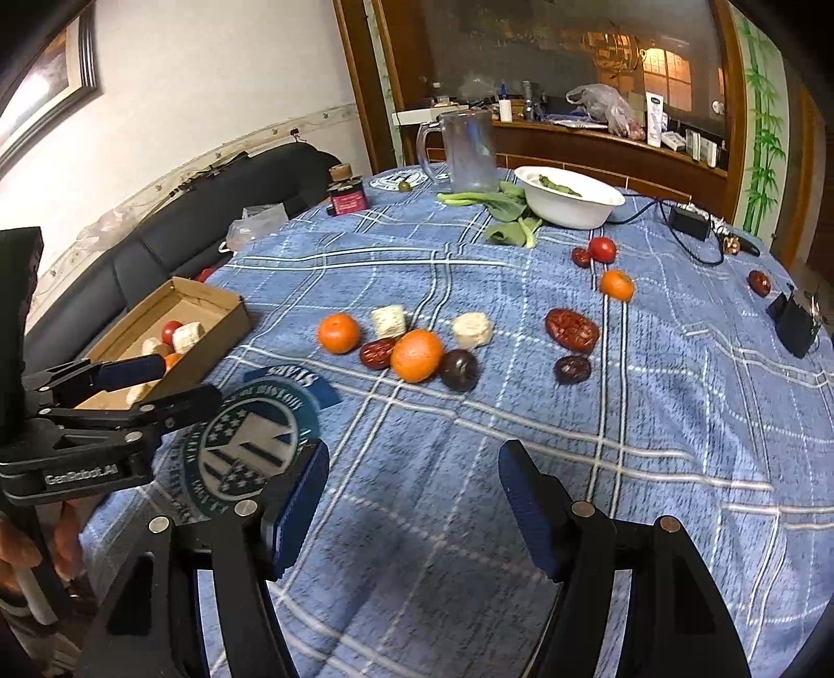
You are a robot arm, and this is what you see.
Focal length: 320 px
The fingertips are 1.9 inches off the table.
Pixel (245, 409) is 0.0 inches above the table.
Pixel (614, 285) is 0.7 inches above the table.
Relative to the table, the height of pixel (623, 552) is 3.3 inches.
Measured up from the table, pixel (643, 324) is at 0.9 inches.
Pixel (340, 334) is 0.7 inches above the table.
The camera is 6.6 inches above the table.
